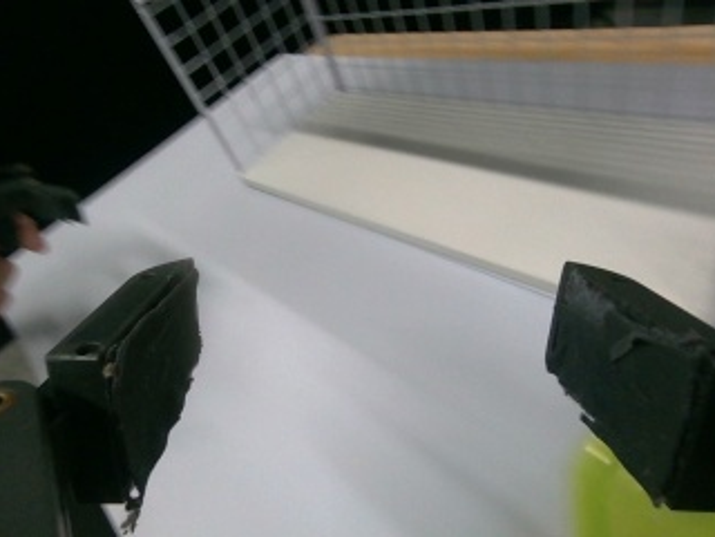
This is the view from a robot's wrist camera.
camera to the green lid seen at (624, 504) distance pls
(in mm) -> It's roughly 154 mm from the lens.
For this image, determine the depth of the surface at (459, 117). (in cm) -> Roughly 42 cm.
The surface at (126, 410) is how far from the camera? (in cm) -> It's 7 cm away.
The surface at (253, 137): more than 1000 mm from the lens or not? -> no
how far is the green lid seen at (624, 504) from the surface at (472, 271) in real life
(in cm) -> Somewhere around 17 cm.
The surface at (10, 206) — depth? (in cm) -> About 32 cm from the camera.
